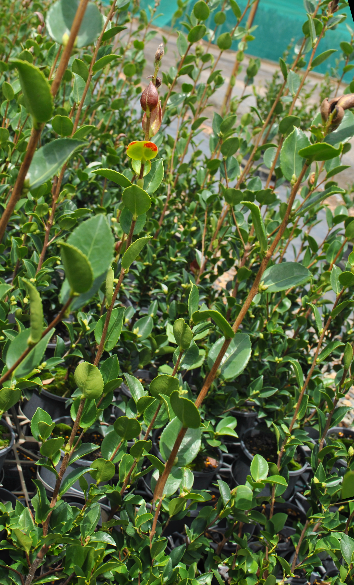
Quick check: how far is pixel (261, 439) from the black nursery pot at (249, 456)?
A. 298 mm
B. 142 mm
C. 33 mm
D. 68 mm
B. 142 mm
From the camera's viewpoint, is pixel (291, 155) closer in than the black nursery pot at (249, 456)?
A. Yes
B. No
A. Yes
Who's farther from the camera here, pixel (149, 347) or pixel (258, 440)?
A. pixel (258, 440)
B. pixel (149, 347)
A. pixel (258, 440)
camera to the pot rim at (290, 472) distance pls
A. 1832 mm
B. 1107 mm
B. 1107 mm
